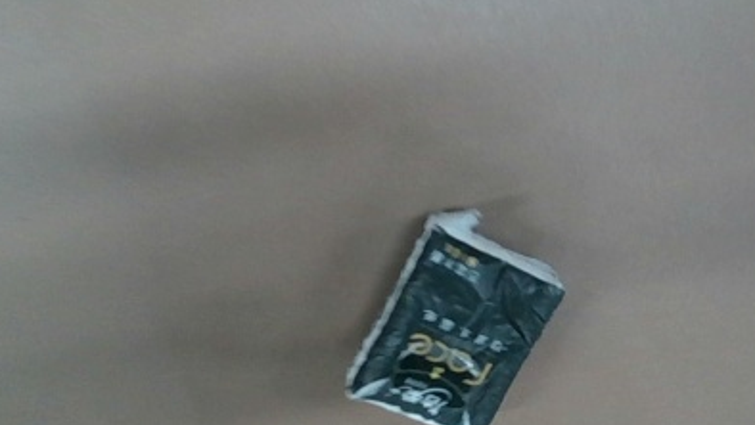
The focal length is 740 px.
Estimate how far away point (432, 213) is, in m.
0.282
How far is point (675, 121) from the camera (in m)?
0.270
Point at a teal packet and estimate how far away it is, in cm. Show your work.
Location: (474, 301)
Endpoints: (412, 417), (501, 247)
Span in pixels = sqrt((501 - 412)**2 + (417 - 247)**2) = 192 px
Physical span ~ 7.1 cm
Depth = focal length * physical span / span in pixels = 740 * 7.1 / 192 = 27.4 cm
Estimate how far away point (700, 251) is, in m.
0.285
